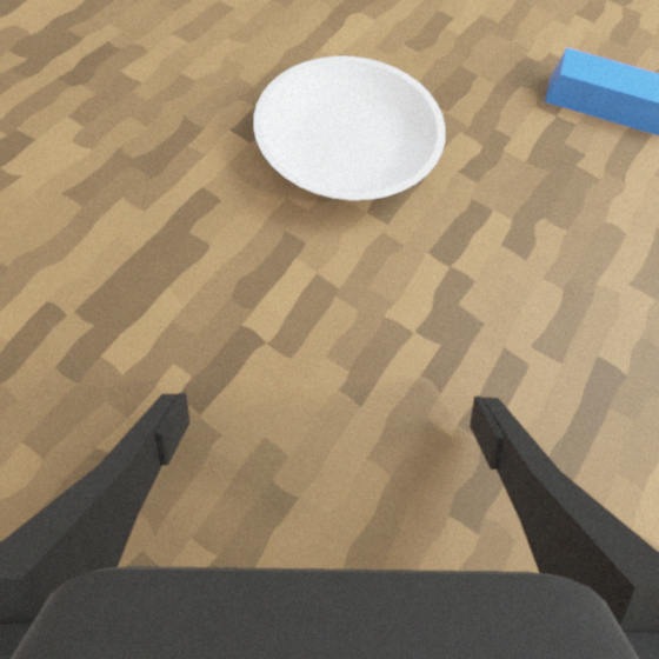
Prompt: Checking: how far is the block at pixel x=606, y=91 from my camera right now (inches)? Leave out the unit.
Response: 7.9

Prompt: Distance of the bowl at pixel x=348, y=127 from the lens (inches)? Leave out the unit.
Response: 7.7

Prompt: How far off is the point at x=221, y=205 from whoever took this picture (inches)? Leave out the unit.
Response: 7.1

